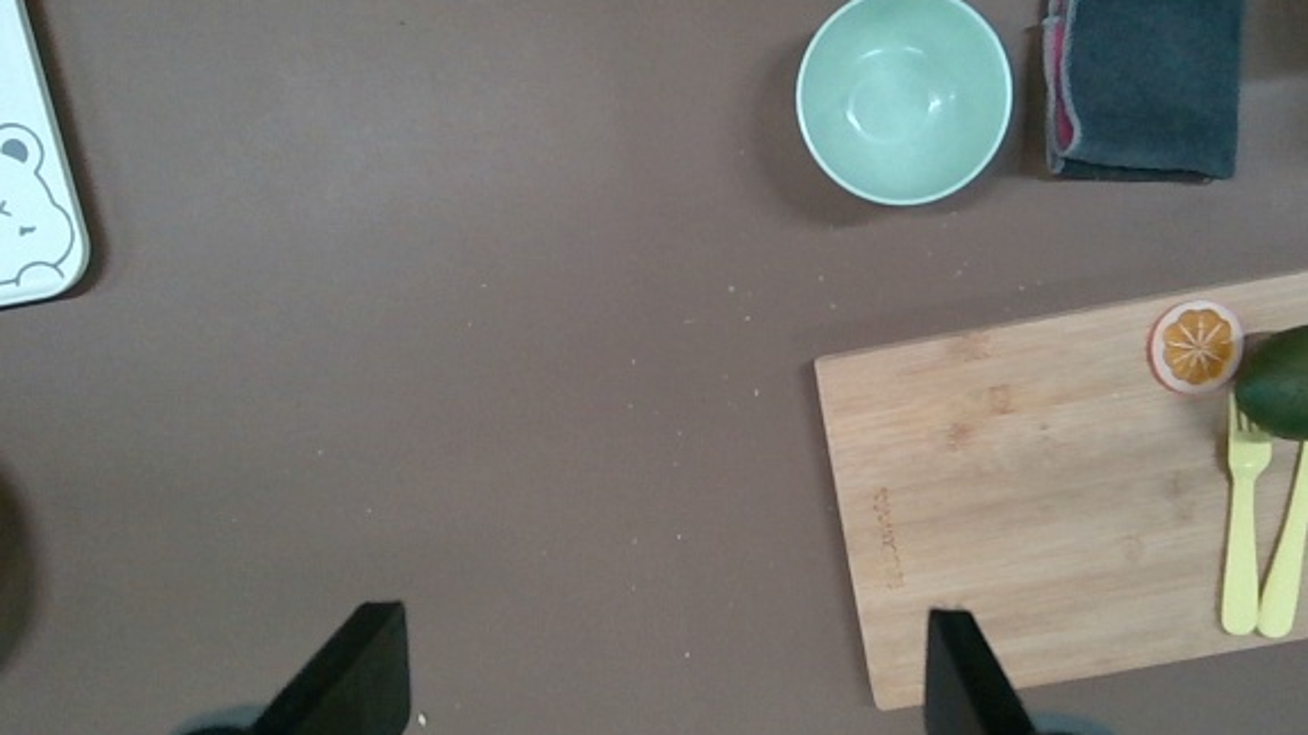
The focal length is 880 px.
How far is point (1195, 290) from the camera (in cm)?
54.8
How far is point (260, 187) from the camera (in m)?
0.557
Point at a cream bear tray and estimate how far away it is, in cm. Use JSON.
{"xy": [42, 235], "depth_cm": 56.1}
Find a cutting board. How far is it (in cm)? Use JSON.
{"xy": [1029, 485], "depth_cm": 55.3}
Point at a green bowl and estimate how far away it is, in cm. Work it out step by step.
Position in the image: (906, 71)
Endpoints: (797, 95), (1011, 95)
Size in pixels = 1011 - 797 = 214 px
True size ≈ 11.9 cm
Distance from the camera = focal length * true size / size in pixels = 880 * 11.9 / 214 = 48.9 cm
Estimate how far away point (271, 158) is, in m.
0.554
